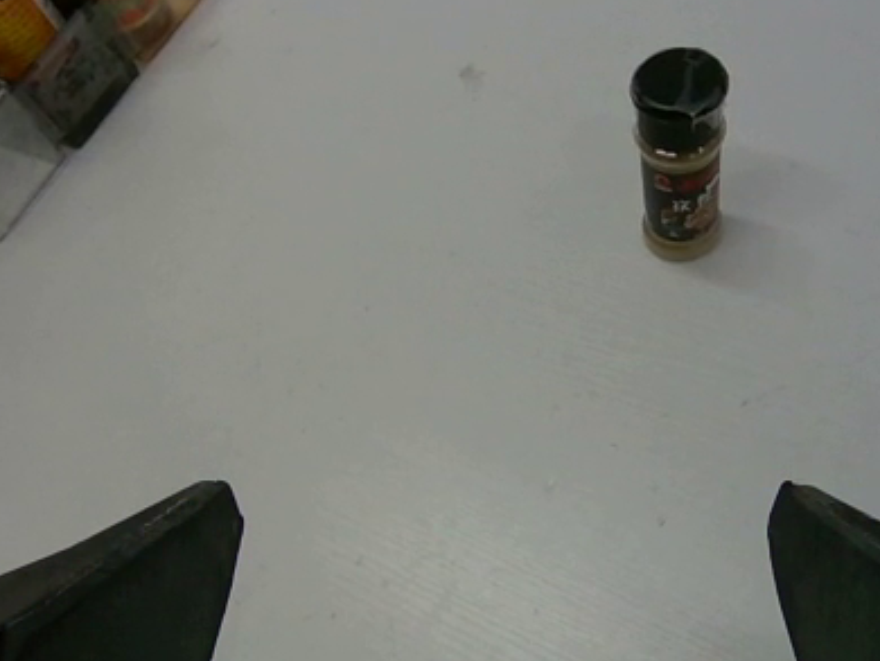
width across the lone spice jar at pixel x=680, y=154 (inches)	1.4
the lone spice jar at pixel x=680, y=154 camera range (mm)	382
